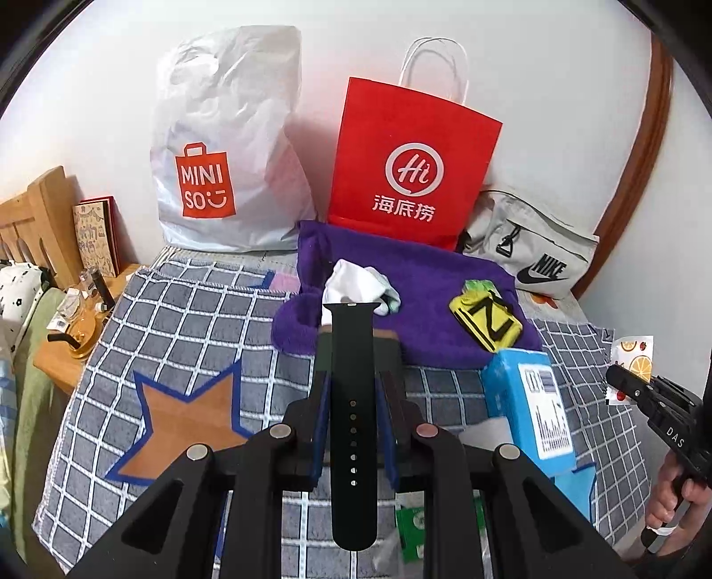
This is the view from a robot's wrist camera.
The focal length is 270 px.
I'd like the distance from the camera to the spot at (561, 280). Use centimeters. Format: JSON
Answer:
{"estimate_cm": 44.8}
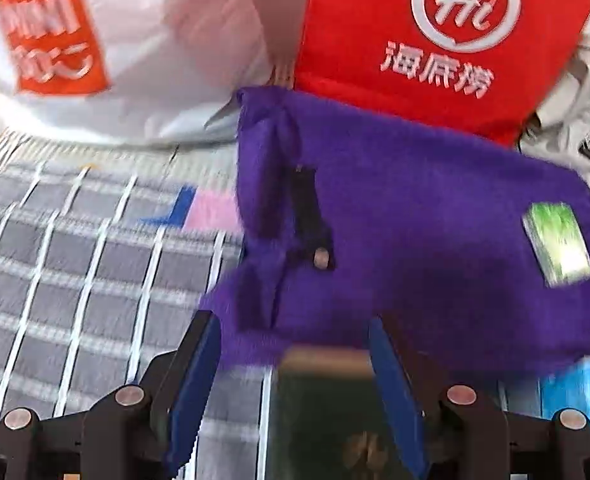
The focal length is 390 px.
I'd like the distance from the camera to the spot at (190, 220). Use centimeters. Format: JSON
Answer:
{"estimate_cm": 27.4}
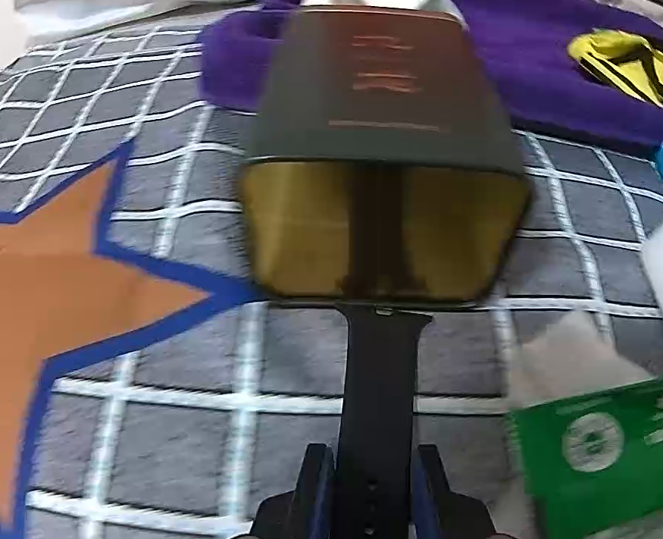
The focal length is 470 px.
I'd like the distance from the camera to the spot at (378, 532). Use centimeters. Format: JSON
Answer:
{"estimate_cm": 9.9}
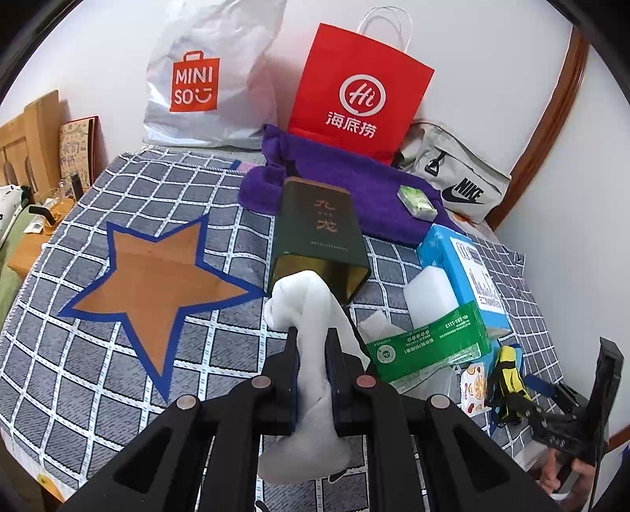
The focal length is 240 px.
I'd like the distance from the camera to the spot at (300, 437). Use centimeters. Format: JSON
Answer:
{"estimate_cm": 7.0}
